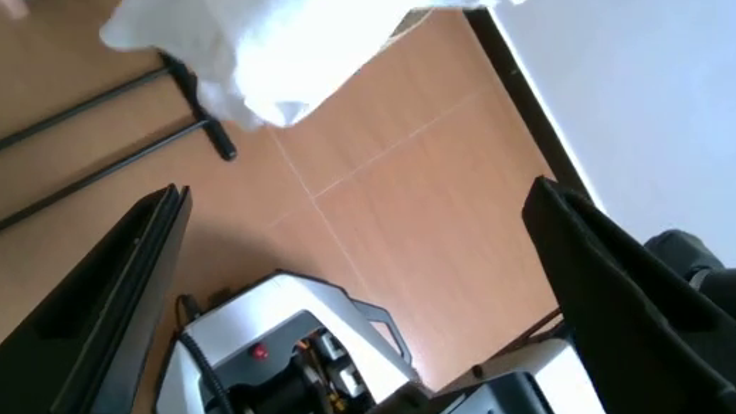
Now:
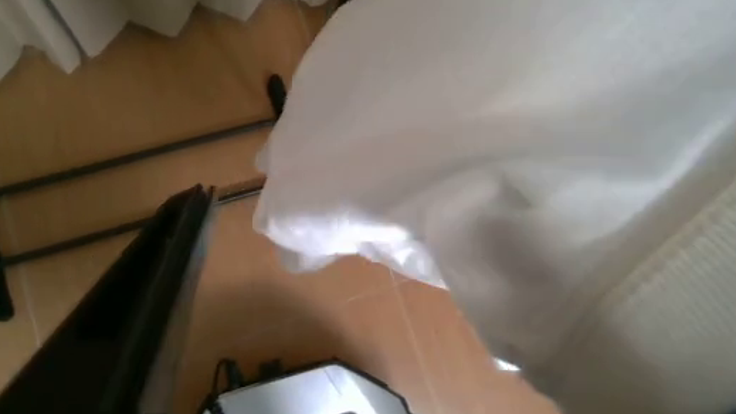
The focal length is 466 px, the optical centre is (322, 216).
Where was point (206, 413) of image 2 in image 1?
[178, 343]
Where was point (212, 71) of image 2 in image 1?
[83, 27]
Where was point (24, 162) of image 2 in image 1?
out of view
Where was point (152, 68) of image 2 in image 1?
[16, 34]
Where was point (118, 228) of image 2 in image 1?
[37, 205]
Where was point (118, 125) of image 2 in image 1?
out of view
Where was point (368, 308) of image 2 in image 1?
[293, 225]
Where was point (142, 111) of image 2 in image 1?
[19, 81]
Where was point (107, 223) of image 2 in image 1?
[17, 204]
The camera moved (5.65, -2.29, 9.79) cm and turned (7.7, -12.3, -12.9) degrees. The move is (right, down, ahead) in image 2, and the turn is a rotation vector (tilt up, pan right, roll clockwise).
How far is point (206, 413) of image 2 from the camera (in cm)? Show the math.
Match in image 1: (178, 343)
Lens distortion: small
Corrected for the turn = (178, 343) rotated by (-7.7, 12.3, 12.9) degrees = (247, 380)
Disparity in x = 247 − 206 = 41 px
Pixels from centre = 247 − 322 = -75 px
Depth = (focal length × move right − pixels from centre × move ahead) ÷ disparity = (466 × 5.65 − (-75) × 9.79) ÷ 41 = (2632.9 − (-734.25)) ÷ 41 = 3367.15 ÷ 41 = 82.1 cm
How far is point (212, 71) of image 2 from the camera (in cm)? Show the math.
Match in image 1: (83, 27)
Lens distortion: small
Corrected for the turn = (83, 27) rotated by (-7.7, 12.3, 12.9) degrees = (240, 75)
Disparity in x = 240 − 212 = 28 px
Pixels from centre = 240 − 322 = -82 px
Depth = (focal length × move right − pixels from centre × move ahead) ÷ disparity = (466 × 5.65 − (-82) × 9.79) ÷ 28 = (2632.9 − (-802.78)) ÷ 28 = 3435.68 ÷ 28 = 122.7 cm
